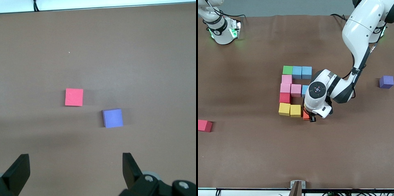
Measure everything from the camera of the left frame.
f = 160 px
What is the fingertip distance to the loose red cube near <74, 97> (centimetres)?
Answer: My estimate: 39 cm.
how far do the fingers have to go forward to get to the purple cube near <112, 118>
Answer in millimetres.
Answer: Around 376 mm forward.
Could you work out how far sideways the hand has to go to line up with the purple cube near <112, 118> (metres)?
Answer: Close to 0.10 m to the right.
